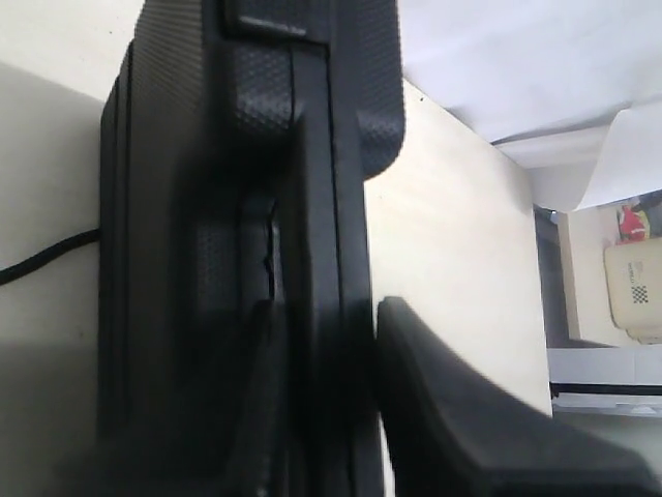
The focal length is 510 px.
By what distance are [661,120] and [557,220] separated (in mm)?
415

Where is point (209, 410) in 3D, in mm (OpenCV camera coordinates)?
(-17, 26, 72)

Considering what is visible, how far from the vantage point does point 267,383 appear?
8.6 centimetres

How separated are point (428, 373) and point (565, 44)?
51.6cm

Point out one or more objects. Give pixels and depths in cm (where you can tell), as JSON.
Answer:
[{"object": "shelf", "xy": [610, 312], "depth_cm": 106.2}, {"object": "case", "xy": [177, 155]}]

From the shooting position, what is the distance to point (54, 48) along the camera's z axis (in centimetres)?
29.5

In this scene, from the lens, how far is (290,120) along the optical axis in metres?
0.11

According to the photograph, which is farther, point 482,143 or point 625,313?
point 625,313

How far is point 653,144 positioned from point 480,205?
20.2 cm

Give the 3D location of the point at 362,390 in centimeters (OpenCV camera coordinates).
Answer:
(0.7, 3.4, 10.4)

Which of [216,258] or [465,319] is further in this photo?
[465,319]

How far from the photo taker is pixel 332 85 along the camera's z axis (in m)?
0.11

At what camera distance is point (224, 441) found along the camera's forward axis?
0.205ft

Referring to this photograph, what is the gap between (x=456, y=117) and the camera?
654mm

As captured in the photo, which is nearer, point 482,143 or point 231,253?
point 231,253

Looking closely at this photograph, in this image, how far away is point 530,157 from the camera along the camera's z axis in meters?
0.71

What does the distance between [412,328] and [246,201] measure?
0.187ft

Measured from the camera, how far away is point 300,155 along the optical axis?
0.353 feet
